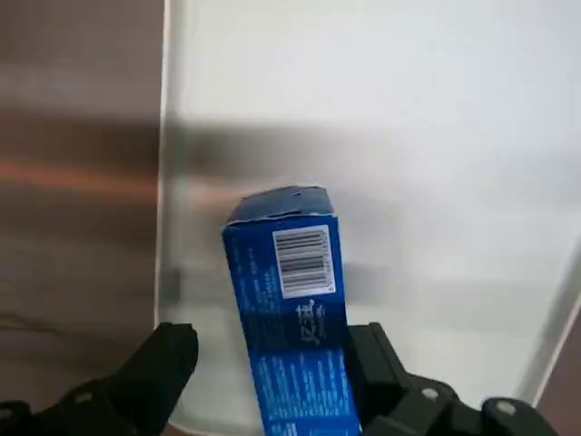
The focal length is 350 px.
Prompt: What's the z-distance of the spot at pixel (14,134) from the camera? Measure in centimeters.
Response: 21.5 cm

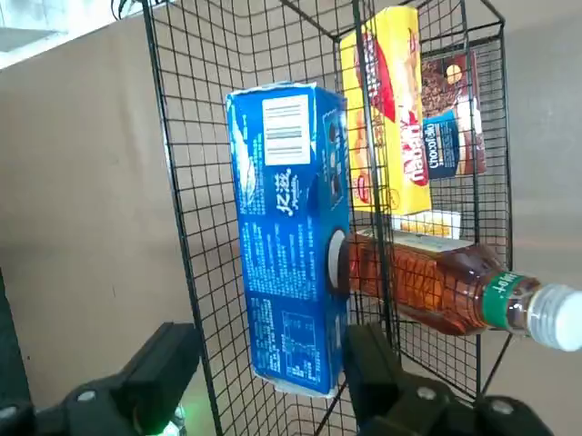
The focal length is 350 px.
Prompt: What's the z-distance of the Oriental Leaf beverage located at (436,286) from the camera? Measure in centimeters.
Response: 28.2 cm

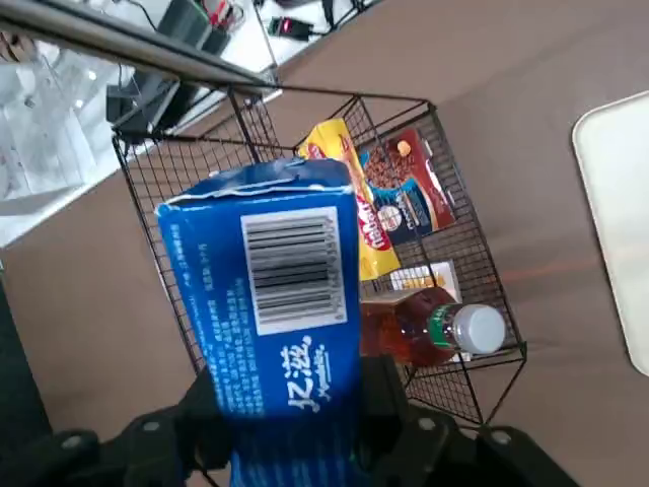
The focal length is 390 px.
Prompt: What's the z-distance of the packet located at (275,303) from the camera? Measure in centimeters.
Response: 9.8 cm

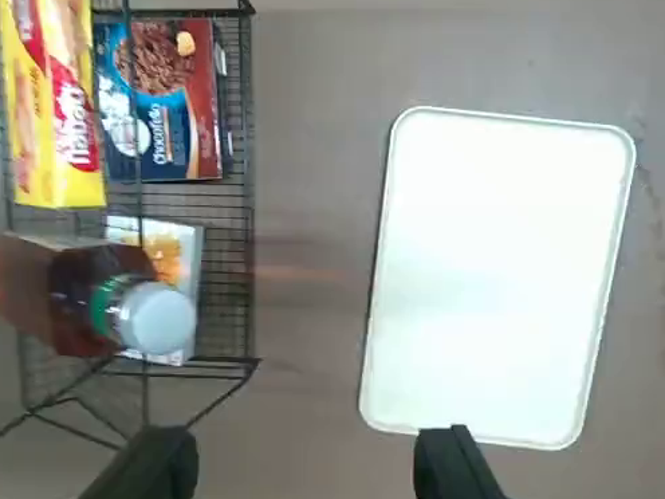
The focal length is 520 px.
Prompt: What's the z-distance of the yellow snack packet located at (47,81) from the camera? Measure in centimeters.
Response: 37.5 cm

